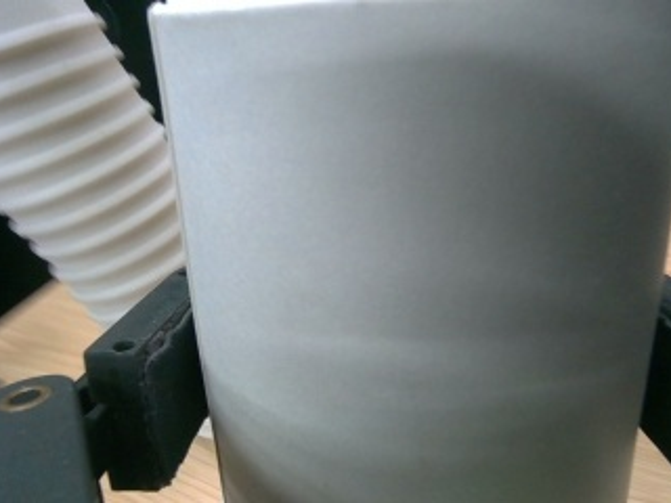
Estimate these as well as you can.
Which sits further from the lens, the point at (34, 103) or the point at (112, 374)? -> The point at (34, 103)
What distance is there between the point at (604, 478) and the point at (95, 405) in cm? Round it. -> 8 cm
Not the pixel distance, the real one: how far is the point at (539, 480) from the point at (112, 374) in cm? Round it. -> 6 cm
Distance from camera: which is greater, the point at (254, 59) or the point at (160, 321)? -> The point at (160, 321)
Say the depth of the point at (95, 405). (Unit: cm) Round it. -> 7 cm
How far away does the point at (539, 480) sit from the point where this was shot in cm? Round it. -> 6 cm
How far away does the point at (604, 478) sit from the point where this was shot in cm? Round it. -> 7 cm
